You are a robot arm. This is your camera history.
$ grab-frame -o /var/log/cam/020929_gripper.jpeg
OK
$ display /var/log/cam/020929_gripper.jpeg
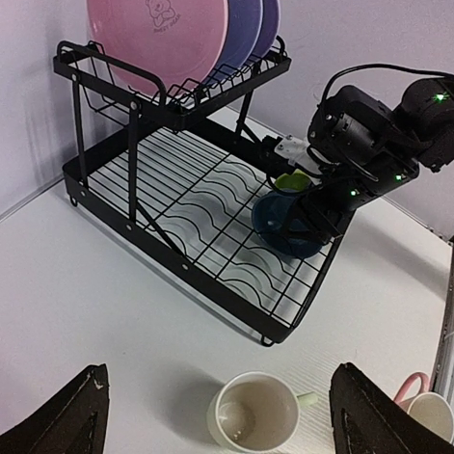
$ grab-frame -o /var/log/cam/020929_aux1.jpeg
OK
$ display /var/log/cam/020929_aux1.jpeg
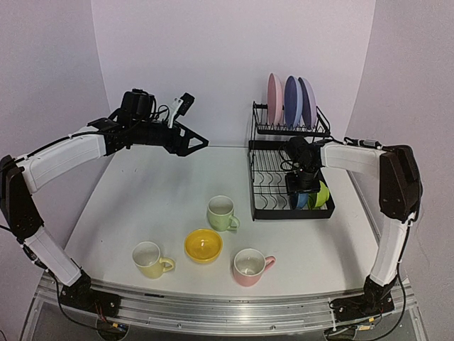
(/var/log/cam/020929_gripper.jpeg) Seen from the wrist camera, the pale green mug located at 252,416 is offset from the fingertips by 3.8 cm to the right.
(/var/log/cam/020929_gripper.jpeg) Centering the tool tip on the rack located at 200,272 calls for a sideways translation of 2.5 cm to the left.
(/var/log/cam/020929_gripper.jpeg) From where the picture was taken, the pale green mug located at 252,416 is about 34.0 cm away.
